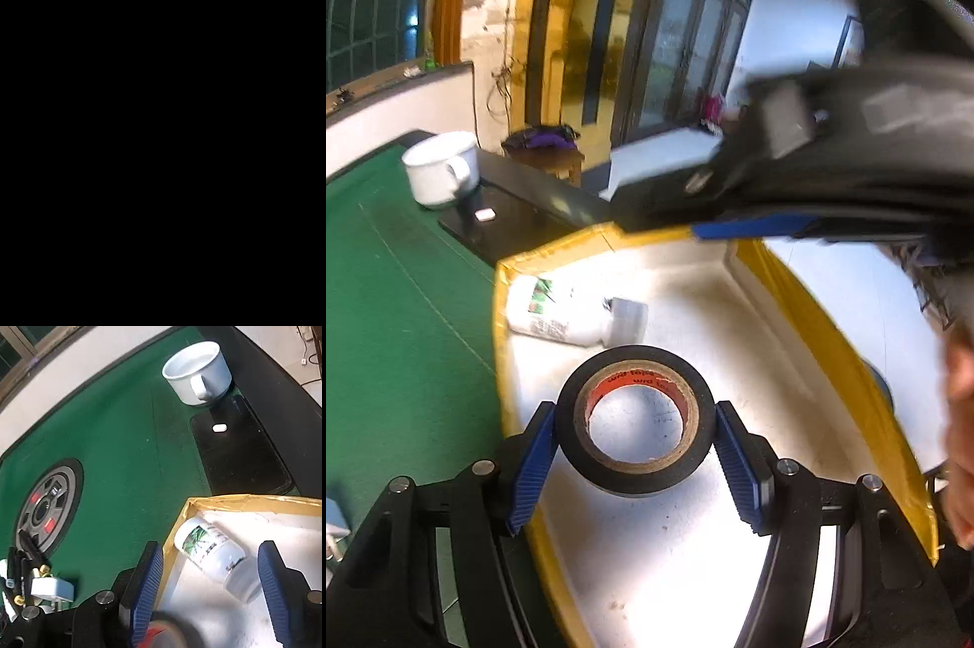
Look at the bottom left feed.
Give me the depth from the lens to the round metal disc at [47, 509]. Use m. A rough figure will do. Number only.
0.45
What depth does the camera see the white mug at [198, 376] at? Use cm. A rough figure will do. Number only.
30
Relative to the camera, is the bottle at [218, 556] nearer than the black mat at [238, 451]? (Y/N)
Y.
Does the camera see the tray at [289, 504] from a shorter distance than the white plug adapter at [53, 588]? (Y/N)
Y.
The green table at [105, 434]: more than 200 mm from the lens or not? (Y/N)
Y.
